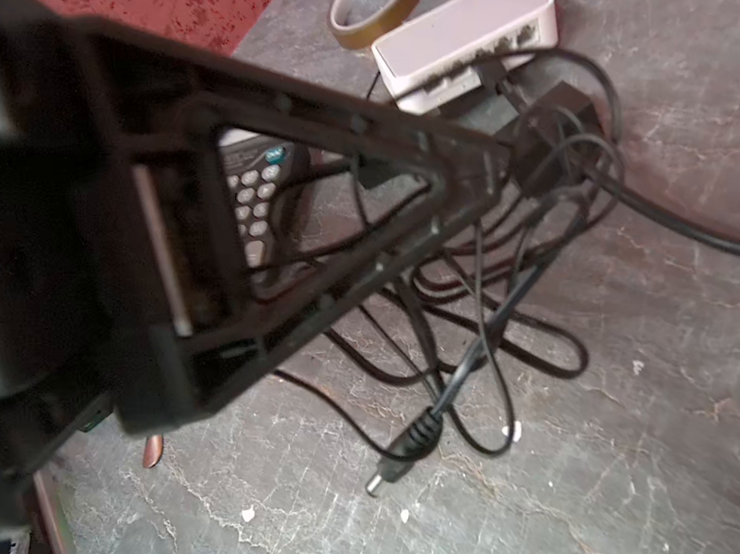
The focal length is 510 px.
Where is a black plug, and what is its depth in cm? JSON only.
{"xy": [419, 439], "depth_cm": 25.2}
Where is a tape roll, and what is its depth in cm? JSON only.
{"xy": [354, 34], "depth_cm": 42.2}
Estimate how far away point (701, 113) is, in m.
0.249
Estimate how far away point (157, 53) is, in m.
0.082
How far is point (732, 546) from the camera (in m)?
0.176
